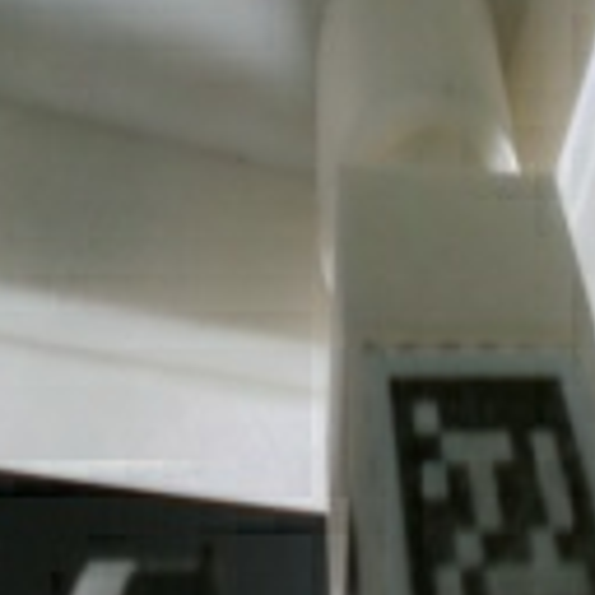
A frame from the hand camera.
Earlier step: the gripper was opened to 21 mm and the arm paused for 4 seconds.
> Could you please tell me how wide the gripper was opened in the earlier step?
21 mm
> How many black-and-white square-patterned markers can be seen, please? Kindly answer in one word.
One
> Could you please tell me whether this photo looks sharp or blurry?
Blurry
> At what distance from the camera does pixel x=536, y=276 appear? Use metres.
0.079
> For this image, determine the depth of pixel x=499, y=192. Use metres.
0.085
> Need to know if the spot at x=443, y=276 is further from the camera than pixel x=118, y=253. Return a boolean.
false
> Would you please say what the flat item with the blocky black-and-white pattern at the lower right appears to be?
A printed fiducial marker
